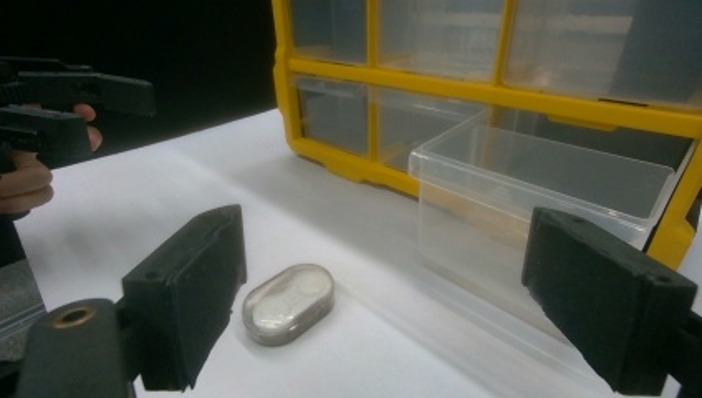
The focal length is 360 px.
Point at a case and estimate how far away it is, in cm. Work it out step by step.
Location: (290, 304)
Edges: (246, 333), (332, 275)
Size in the image = sqrt((332 - 246)^2 + (333 - 275)^2) = 104 px
Physical size: about 6.4 cm
Depth = focal length * physical size / size in the image = 360 * 6.4 / 104 = 22.2 cm
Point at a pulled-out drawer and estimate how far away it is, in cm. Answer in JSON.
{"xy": [530, 199], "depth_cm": 16.1}
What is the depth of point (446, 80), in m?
0.29
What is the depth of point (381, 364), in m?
0.20
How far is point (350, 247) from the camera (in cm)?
29.9
